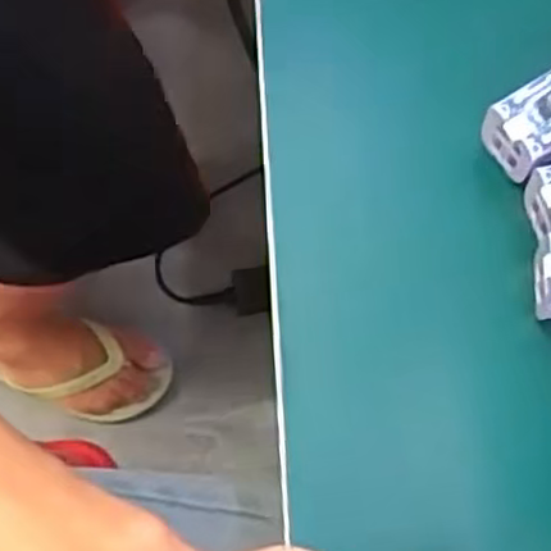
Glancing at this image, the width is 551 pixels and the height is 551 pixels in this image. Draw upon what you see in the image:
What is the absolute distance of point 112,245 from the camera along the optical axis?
26.36 inches

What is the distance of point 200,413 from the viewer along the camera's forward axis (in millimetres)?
1013

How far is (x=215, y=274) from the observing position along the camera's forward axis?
43.19 inches

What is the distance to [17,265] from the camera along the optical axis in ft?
2.241

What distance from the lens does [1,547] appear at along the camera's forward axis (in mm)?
291

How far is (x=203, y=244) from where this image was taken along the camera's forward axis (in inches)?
43.43

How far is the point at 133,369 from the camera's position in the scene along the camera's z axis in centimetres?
105.2

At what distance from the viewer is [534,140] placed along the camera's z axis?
1.043 ft

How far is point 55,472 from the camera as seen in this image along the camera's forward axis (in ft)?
1.014
